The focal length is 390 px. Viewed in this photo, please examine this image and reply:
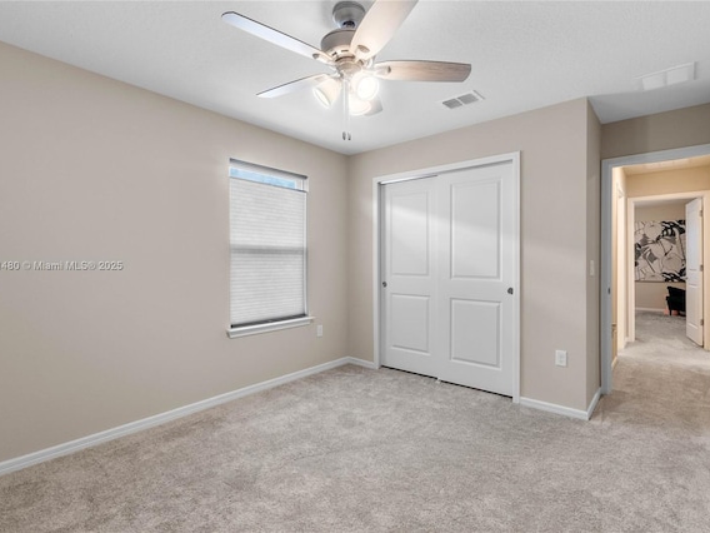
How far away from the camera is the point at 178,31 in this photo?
84.3 inches

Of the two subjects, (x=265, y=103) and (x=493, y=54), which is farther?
(x=265, y=103)

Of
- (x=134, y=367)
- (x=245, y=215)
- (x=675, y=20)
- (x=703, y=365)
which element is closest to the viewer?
(x=675, y=20)

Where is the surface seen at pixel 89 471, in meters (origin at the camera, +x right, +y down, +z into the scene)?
(-1.56, 1.20, 2.30)

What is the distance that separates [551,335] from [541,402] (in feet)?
1.84

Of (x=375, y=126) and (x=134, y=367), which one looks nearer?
(x=134, y=367)

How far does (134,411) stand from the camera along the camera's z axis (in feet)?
9.26

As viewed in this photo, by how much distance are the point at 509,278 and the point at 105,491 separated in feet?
10.5

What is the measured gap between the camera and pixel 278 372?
3821 mm

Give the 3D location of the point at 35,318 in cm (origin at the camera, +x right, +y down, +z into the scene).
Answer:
(-194, 31, 238)

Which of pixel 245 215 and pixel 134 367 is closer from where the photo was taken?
pixel 134 367

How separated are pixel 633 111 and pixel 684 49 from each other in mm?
1031

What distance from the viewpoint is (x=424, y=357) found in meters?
4.06

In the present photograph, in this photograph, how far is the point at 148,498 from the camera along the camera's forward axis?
6.65 feet

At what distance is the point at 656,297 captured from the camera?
8.34m

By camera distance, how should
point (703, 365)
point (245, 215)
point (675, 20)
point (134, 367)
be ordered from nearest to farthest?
point (675, 20) → point (134, 367) → point (245, 215) → point (703, 365)

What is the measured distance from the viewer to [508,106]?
313cm

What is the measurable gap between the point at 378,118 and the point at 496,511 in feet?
9.77

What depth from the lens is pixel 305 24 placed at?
2.03 m

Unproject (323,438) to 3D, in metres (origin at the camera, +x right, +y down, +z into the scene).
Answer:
(-0.22, 1.19, 2.68)

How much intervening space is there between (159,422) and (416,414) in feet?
6.48

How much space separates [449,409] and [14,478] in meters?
2.86

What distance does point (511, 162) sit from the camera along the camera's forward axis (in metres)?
3.34
